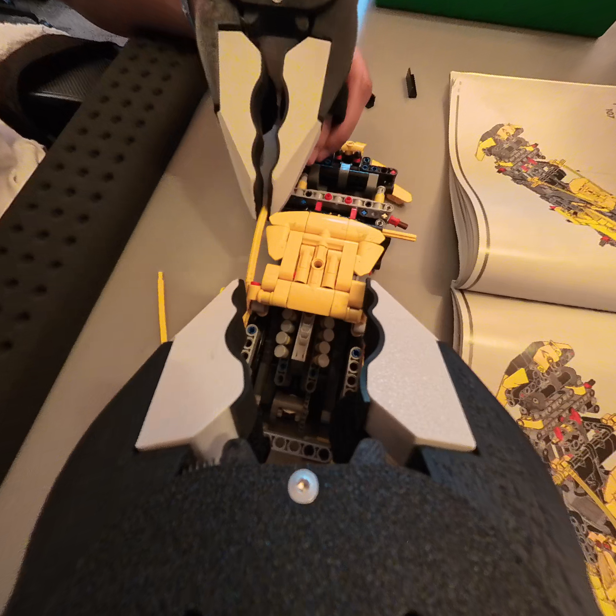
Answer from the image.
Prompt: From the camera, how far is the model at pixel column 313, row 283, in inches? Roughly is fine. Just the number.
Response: 6

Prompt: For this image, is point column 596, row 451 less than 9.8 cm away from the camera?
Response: No.

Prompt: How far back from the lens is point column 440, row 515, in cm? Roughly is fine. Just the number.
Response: 5

